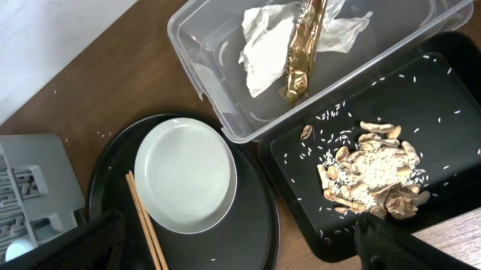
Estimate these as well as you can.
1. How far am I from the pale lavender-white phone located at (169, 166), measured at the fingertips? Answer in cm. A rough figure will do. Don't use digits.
not visible
